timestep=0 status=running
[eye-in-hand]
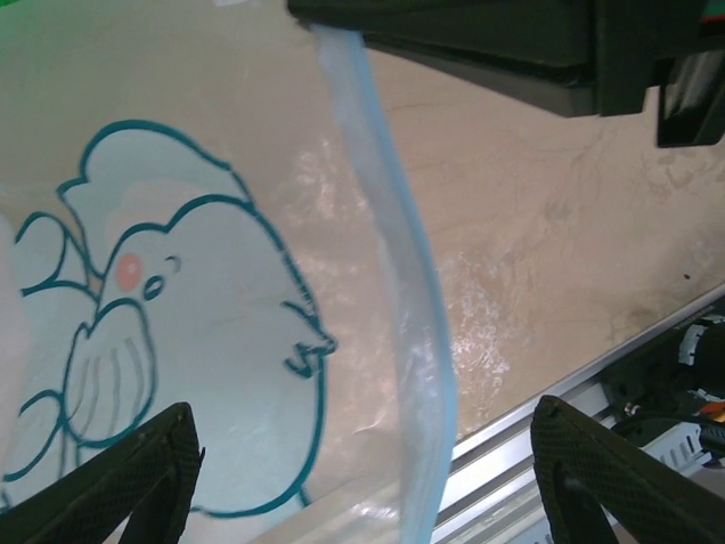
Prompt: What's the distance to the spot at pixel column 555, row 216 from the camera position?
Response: Depth: 346 millimetres.

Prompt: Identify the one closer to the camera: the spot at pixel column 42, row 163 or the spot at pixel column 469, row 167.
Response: The closer one is the spot at pixel column 42, row 163.

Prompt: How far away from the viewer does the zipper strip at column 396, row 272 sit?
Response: It's roughly 315 millimetres from the lens.

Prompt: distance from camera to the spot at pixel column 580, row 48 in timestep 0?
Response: 86 millimetres or so.

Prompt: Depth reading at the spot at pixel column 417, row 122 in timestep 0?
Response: About 318 millimetres.

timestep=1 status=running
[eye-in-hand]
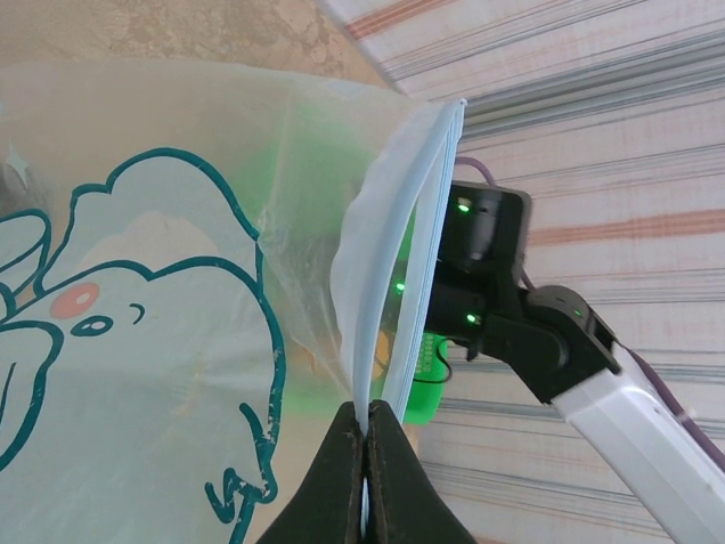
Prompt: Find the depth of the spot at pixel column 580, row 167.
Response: I'd estimate 769 millimetres.

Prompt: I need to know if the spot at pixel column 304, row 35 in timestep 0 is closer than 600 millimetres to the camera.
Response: yep

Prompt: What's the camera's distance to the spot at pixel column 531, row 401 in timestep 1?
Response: It's 745 millimetres away.

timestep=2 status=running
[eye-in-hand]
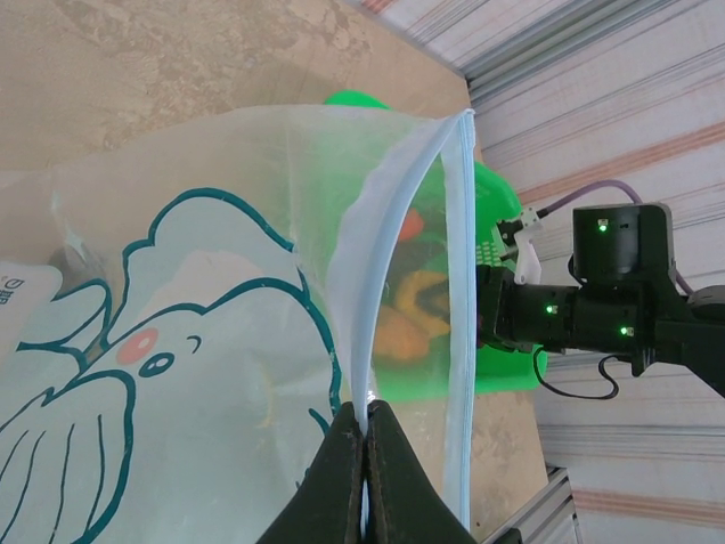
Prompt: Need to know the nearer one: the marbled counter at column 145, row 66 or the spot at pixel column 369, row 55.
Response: Pretty sure it's the marbled counter at column 145, row 66.

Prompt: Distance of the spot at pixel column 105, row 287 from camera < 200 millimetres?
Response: nope

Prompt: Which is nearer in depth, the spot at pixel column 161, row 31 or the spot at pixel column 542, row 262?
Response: The nearer one is the spot at pixel column 161, row 31.

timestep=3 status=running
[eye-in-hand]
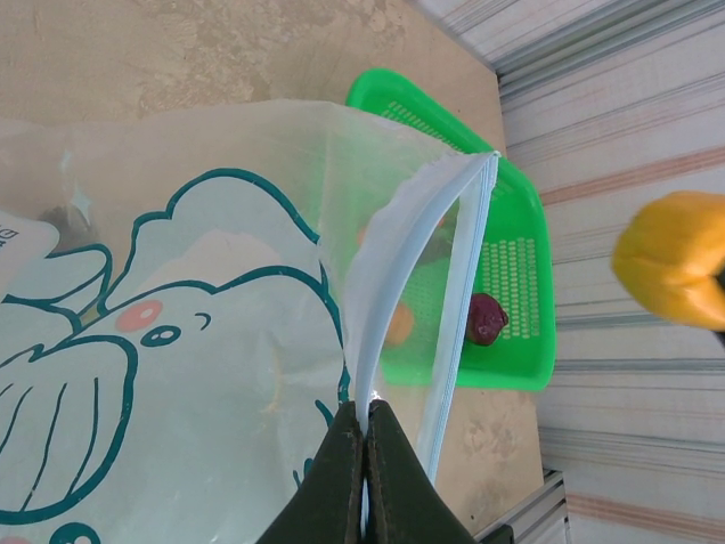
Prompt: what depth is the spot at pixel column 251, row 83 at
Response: That's 392 millimetres.

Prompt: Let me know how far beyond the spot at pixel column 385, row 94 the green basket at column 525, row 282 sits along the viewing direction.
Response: It's 213 millimetres deeper.

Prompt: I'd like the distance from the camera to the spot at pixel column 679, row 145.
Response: It's roughly 671 millimetres from the lens.

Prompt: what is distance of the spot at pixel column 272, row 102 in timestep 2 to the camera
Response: About 446 millimetres.

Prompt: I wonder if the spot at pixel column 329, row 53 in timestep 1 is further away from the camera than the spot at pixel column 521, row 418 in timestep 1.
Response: nope

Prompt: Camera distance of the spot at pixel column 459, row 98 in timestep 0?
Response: I'd say 325 millimetres.

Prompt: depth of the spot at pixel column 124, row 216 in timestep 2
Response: The depth is 296 millimetres.

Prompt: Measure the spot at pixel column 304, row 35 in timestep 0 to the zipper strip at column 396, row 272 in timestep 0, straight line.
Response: Roughly 173 millimetres in a straight line.

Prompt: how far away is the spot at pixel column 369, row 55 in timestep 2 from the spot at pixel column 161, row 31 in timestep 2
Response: 303 millimetres or so.

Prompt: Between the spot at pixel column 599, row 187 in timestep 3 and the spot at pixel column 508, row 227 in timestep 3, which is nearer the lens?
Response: The spot at pixel column 508, row 227 in timestep 3 is closer.

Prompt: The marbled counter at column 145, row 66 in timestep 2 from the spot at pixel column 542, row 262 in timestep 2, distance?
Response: My estimate is 677 millimetres.

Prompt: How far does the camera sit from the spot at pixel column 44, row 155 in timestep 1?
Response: Around 279 millimetres.

